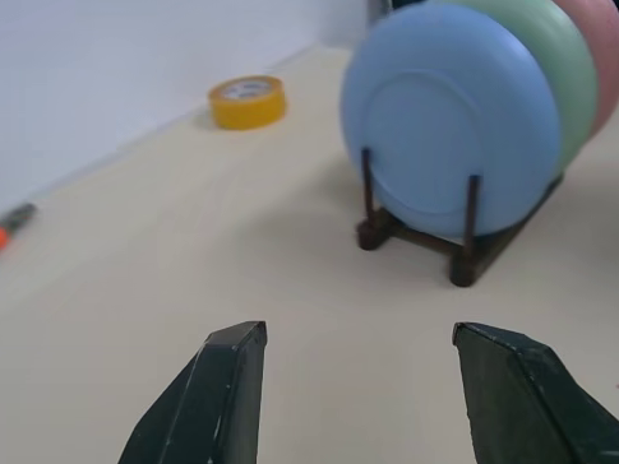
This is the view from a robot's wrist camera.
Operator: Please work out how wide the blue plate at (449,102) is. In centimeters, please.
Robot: 13.9
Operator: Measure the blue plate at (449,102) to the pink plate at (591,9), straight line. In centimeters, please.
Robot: 13.8
